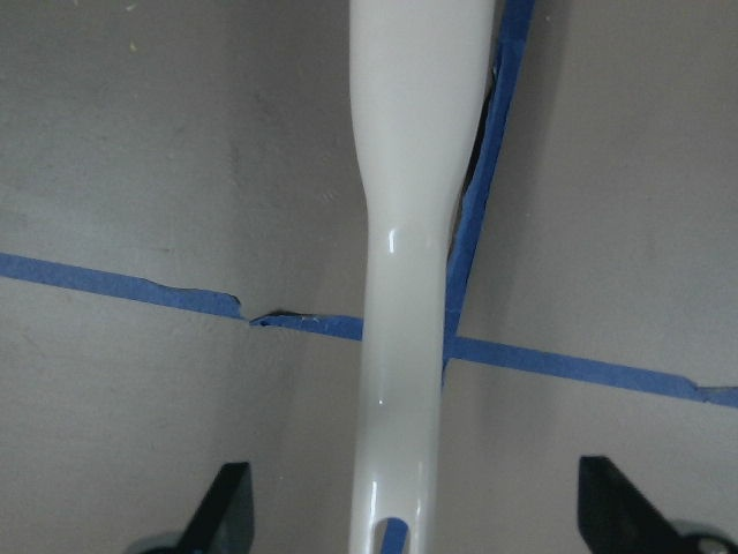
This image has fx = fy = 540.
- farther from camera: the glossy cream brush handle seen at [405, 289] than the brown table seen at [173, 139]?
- No
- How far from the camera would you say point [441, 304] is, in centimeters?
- It's 15.1 centimeters away.
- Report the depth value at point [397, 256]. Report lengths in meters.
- 0.145 meters or so.
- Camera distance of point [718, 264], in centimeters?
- Around 20.8 centimeters.
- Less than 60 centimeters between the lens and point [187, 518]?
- Yes
